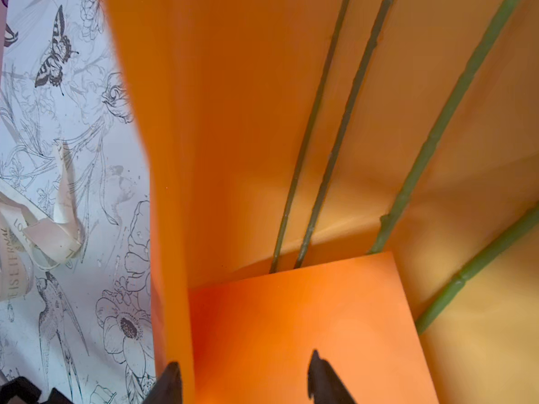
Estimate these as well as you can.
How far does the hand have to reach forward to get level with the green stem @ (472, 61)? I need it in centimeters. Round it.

I'd say 9cm.

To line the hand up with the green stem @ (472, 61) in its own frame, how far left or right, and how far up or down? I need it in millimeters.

Move 105mm to the right and 79mm up.

